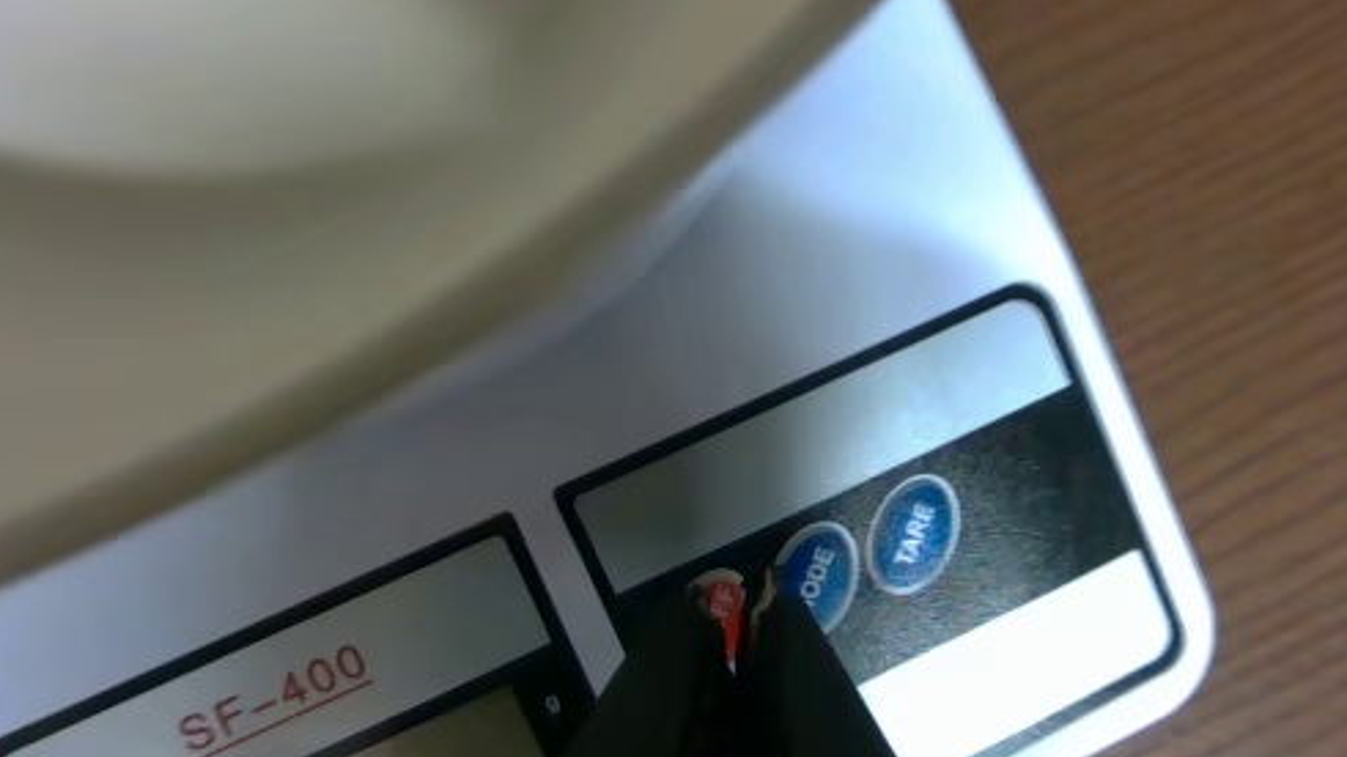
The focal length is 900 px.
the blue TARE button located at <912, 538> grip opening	0.012 m
